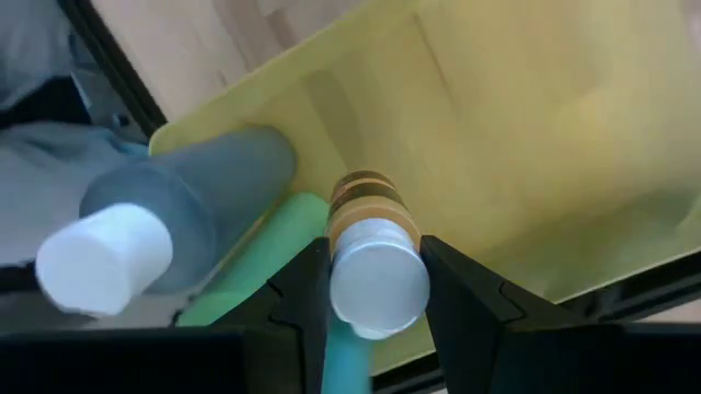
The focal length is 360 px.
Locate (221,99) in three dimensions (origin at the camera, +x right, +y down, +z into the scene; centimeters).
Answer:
(-6.4, -4.8, 17.9)

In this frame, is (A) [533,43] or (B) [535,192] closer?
(A) [533,43]

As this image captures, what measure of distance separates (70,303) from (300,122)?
17.1 centimetres

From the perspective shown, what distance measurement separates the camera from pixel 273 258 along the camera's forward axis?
158mm

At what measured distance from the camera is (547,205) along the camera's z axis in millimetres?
244

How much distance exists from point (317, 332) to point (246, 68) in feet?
0.670

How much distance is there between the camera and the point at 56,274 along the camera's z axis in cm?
9.6

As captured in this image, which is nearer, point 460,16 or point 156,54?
point 460,16

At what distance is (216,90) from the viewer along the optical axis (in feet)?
0.795

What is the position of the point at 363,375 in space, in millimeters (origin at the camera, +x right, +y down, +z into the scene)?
(7, 84, 165)

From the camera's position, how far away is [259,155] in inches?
7.53

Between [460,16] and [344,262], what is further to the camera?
[460,16]

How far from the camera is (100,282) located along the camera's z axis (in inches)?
3.79

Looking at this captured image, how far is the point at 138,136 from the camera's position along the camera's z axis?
0.851 ft

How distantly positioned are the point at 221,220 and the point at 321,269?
0.199ft

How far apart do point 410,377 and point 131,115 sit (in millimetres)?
284

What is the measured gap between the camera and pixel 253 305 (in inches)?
2.55
